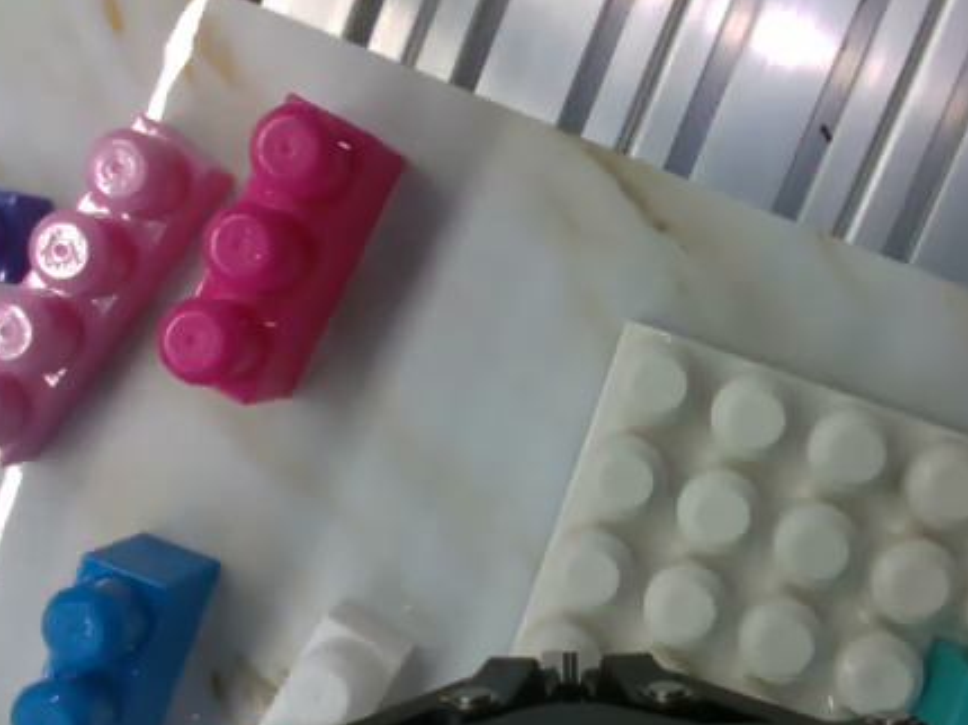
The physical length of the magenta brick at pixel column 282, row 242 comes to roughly 9 cm.
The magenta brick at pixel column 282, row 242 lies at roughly 30 cm from the camera.
